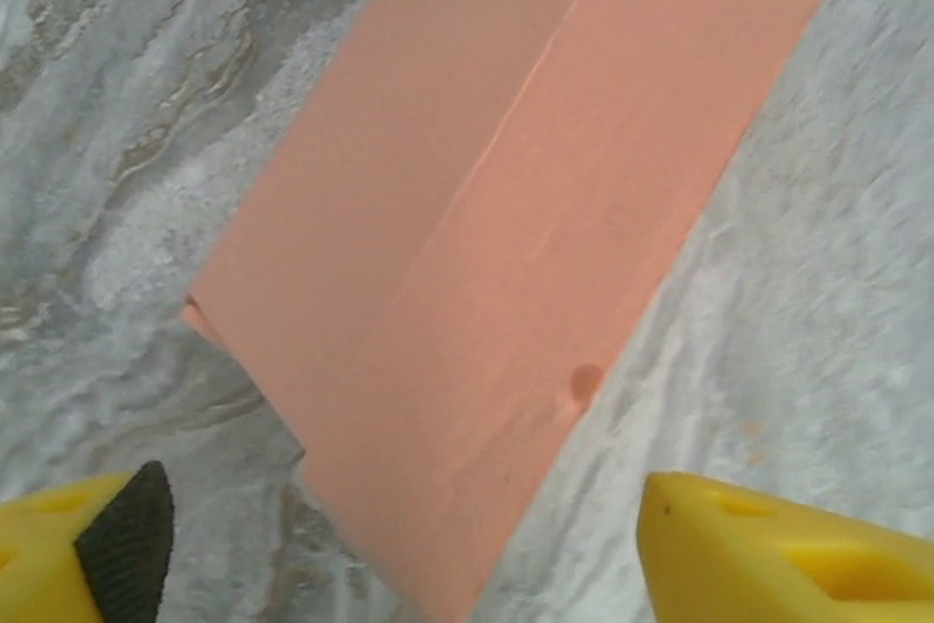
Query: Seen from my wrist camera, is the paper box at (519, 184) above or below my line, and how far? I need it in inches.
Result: up: 1.4
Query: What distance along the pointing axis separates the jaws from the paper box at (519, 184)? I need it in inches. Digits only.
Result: 1.4
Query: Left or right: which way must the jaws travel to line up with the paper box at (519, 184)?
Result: right
